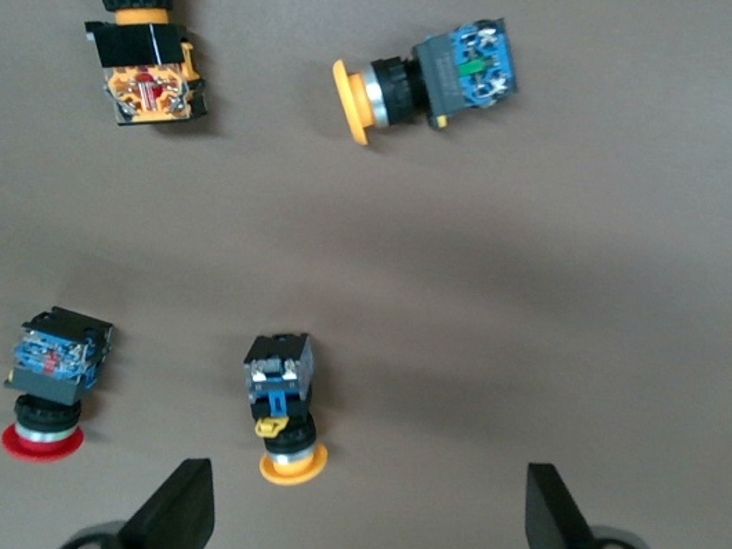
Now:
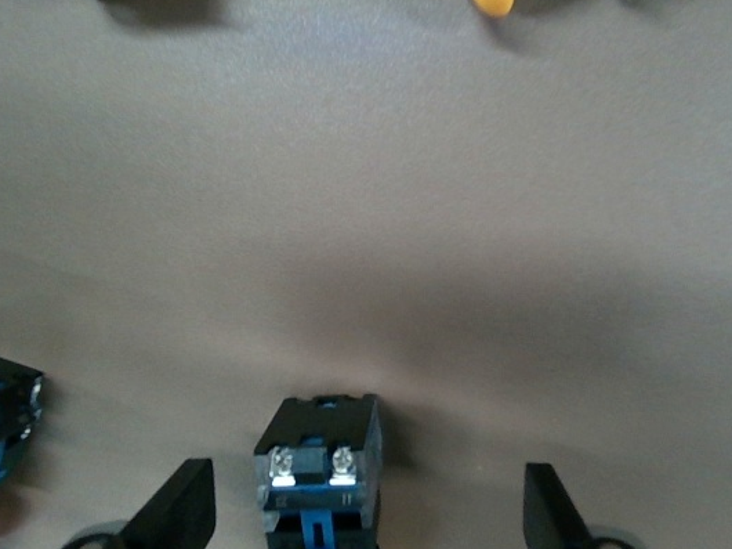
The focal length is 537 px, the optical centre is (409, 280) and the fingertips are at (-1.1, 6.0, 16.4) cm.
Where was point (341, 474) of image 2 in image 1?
[288, 373]
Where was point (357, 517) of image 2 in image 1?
[297, 395]
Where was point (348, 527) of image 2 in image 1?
[293, 400]
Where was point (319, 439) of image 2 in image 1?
[277, 355]
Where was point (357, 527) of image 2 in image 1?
[297, 400]
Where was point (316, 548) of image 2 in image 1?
[277, 410]
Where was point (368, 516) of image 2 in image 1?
[303, 394]
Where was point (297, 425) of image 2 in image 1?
[265, 349]
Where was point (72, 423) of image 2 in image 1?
[130, 354]
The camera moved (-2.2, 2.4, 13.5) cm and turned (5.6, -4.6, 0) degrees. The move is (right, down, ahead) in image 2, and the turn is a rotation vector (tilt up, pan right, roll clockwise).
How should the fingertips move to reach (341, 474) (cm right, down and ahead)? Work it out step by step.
Same point in image 1: (288, 373)
Lens distortion: small
Corrected for the turn = (288, 373) rotated by (-5.6, 4.6, 0) degrees = (330, 426)
Disparity in y = 426 - 474 = -48 px
Pixels from centre = 426 - 280 = 146 px
Depth = (focal length * move down - pixels from centre * move ahead) / disparity = (537 * 2.4 - 146 * 13.5) / (-48) = (1288.8 - 1971) / (-48) = -682.2 / (-48) = 14.2 cm
Right of the camera = (x - centre x) * depth / focal length = (341 - 409) * 14.2 / 537 = -1.8 cm
Down from the camera = (y - centre y) * depth / focal length = (474 - 280) * 14.2 / 537 = 5.1 cm
Offset = (right, down, depth) - fingertips = (-1.8, 5.1, 14.2) - (-1.1, 6.0, 16.4) = (-0.7, -0.9, -2.2) cm
Between the fingers? maybe
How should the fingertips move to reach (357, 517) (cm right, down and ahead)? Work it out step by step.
Same point in image 1: (297, 395)
Lens distortion: small
Corrected for the turn = (297, 395) rotated by (-5.6, 4.6, 0) degrees = (339, 449)
Disparity in y = 449 - 517 = -68 px
Pixels from centre = 449 - 280 = 169 px
Depth = (focal length * move down - pixels from centre * move ahead) / disparity = (537 * 2.4 - 169 * 13.5) / (-68) = (1288.8 - 2281.5) / (-68) = -992.7 / (-68) = 14.6 cm
Right of the camera = (x - centre x) * depth / focal length = (357 - 409) * 14.6 / 537 = -1.4 cm
Down from the camera = (y - centre y) * depth / focal length = (517 - 280) * 14.6 / 537 = 6.4 cm
Offset = (right, down, depth) - fingertips = (-1.4, 6.4, 14.6) - (-1.1, 6.0, 16.4) = (-0.3, 0.4, -1.8) cm
Between the fingers? yes
